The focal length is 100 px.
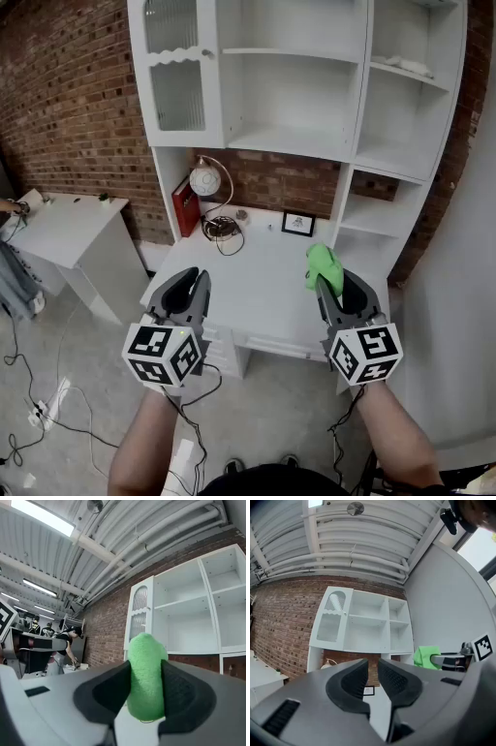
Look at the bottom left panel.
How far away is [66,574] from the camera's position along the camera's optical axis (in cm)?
258.0

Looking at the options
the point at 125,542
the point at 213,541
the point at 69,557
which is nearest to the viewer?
the point at 213,541

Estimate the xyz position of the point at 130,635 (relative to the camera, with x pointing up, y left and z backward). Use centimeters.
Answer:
(-10.8, -6.0, -85.5)

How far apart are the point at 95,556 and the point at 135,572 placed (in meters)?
0.977

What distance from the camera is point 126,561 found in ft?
5.139

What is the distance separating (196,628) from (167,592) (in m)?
0.478

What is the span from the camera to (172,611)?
0.703m

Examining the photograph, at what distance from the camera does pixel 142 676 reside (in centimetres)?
9.5

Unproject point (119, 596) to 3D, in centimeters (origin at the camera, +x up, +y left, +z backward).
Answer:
(51.6, 8.7, -194.1)

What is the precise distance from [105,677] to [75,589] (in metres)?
3.734

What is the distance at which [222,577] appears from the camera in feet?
1.599

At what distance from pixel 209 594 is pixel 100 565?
230.2 cm

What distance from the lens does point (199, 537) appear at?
73.0 centimetres

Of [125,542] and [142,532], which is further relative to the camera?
[125,542]

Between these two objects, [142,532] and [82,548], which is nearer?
[142,532]

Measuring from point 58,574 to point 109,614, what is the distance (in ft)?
7.311

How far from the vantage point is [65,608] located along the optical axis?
4.223 m

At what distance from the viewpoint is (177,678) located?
70 millimetres

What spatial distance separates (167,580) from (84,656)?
2.802 meters

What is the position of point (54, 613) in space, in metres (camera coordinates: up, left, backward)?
(0.385, 3.188, -4.305)

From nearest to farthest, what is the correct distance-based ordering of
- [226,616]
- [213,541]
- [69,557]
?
[226,616], [213,541], [69,557]

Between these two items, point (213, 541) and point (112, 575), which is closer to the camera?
point (213, 541)

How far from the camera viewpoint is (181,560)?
36.84 inches
